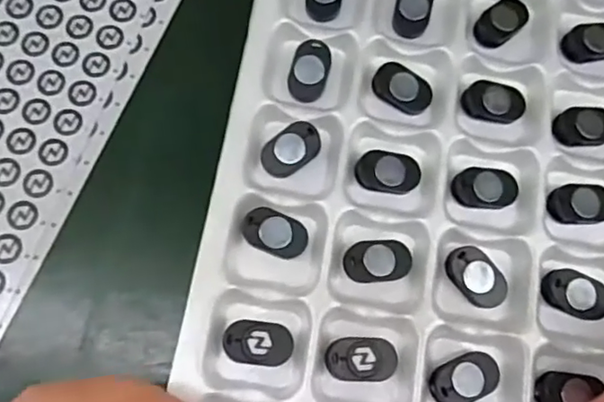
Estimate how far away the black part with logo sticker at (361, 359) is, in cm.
24.8
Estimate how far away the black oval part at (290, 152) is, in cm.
27.1
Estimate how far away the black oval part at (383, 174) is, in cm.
26.9
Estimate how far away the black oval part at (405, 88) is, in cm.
27.9
